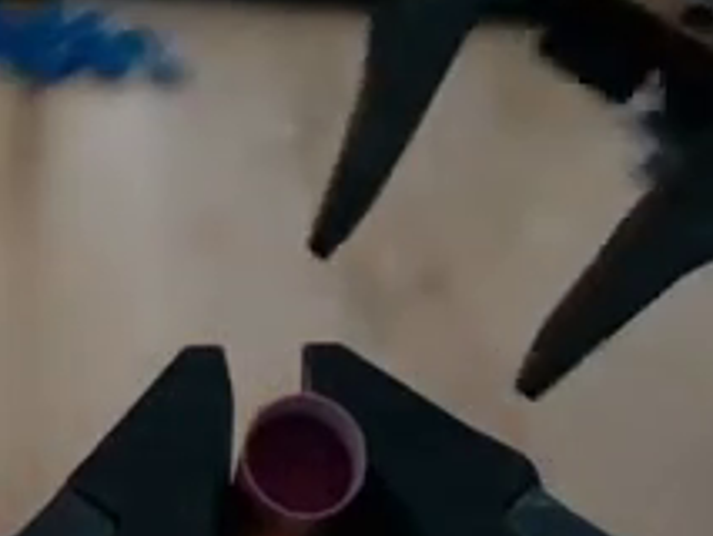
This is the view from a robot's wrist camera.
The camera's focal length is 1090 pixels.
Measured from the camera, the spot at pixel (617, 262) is 164 millimetres away.
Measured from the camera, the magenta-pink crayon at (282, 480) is 86 millimetres away.
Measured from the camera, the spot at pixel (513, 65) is 674 millimetres away.
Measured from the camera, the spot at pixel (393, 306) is 453 millimetres away.
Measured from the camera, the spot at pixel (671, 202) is 168 millimetres away.
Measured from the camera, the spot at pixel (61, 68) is 546 millimetres away.
